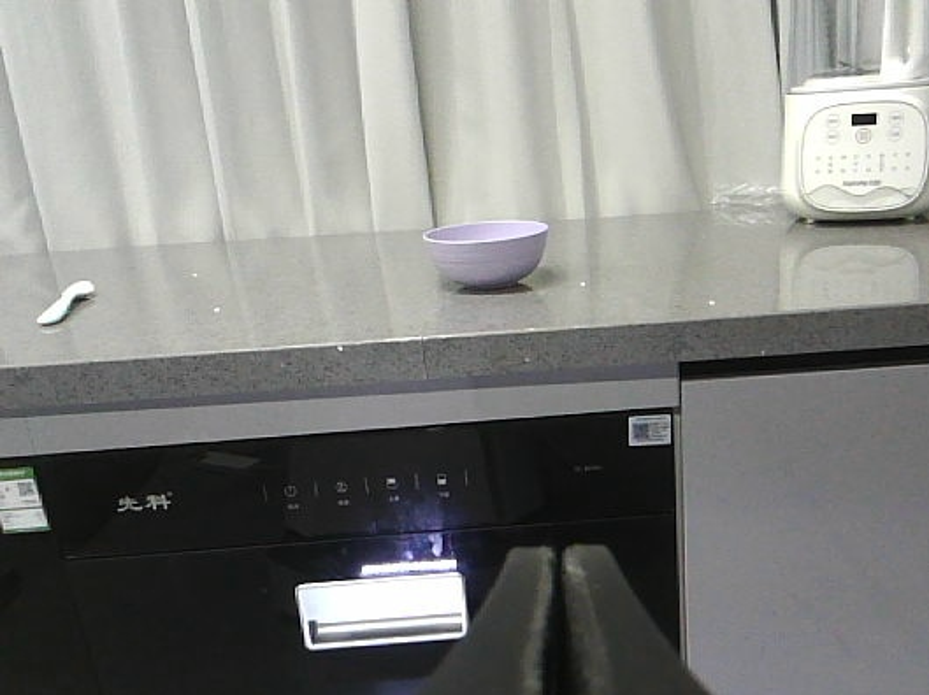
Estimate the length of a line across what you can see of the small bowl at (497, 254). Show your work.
Physical size ~ 11.5 cm
Edges: (429, 254), (541, 254)
Size in the image = 541 - 429 = 112 px
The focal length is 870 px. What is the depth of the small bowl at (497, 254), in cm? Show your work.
Distance = focal length * physical size / size in the image = 870 * 11.5 / 112 = 89.3 cm
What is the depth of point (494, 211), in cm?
136.4
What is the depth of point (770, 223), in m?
1.186
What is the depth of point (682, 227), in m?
1.222
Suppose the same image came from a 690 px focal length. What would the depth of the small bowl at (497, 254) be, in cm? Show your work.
Distance = focal length * physical size / size in the image = 690 * 11.5 / 112 = 70.8 cm
